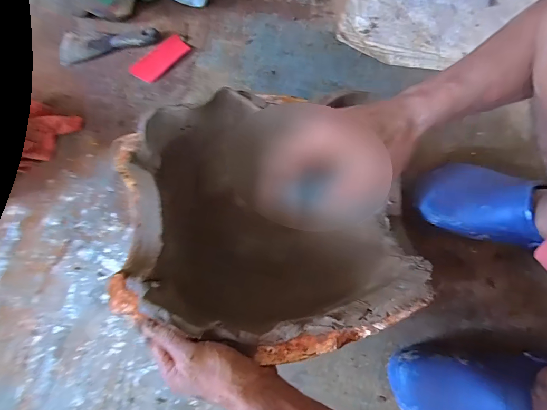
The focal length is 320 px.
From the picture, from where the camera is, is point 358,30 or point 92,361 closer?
point 92,361

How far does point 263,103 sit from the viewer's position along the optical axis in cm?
36.1

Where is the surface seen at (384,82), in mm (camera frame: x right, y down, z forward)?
(193, -212, 555)

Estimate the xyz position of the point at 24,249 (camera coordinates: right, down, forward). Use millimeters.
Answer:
(-387, 68, 498)

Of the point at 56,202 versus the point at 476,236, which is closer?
the point at 476,236

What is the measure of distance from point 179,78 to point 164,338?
0.451 metres

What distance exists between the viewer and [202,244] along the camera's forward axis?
38.7 cm

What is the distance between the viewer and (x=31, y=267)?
19.33 inches

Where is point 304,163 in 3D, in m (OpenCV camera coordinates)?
(0.026, -0.035, 0.272)

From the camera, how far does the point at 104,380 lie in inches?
17.66

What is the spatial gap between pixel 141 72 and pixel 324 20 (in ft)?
1.151

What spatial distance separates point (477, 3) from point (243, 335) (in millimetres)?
707

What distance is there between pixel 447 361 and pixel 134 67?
2.187 ft

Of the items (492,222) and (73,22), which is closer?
(492,222)

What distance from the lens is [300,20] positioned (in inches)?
23.84

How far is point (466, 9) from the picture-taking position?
0.595 m

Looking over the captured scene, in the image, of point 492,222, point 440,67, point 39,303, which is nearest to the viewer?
point 492,222

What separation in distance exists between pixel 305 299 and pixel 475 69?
0.283 meters

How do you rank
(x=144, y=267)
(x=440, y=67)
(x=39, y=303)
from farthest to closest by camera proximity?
(x=440, y=67) → (x=39, y=303) → (x=144, y=267)

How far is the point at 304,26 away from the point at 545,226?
19.62 inches

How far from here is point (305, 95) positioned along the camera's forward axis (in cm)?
56.6

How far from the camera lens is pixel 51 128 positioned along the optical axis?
53.7 centimetres

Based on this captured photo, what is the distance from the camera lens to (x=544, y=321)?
0.452m
